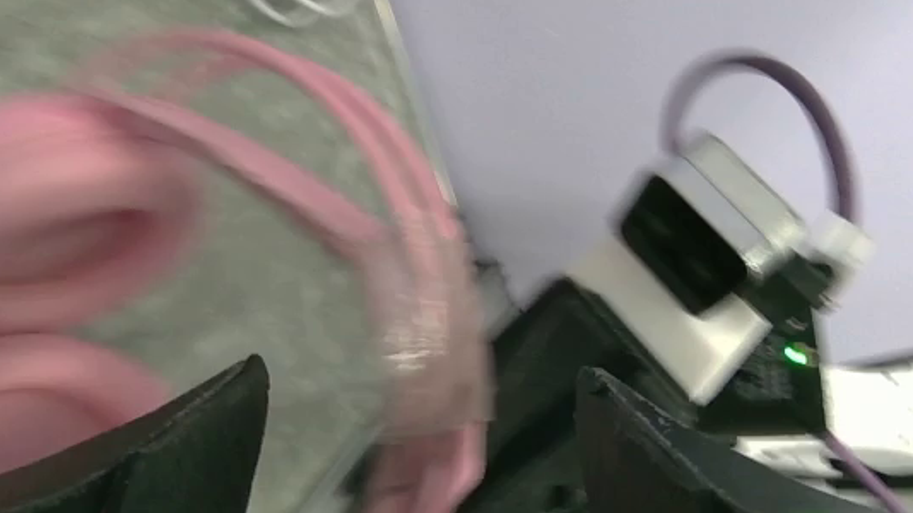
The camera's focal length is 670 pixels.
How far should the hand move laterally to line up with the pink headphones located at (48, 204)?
Close to 103mm to the left.
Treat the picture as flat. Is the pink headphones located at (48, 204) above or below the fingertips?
In the picture, the pink headphones located at (48, 204) is above the fingertips.
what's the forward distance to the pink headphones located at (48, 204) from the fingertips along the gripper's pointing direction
52mm or so.
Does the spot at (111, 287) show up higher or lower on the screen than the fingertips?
In the shot, the spot at (111, 287) appears higher than the fingertips.
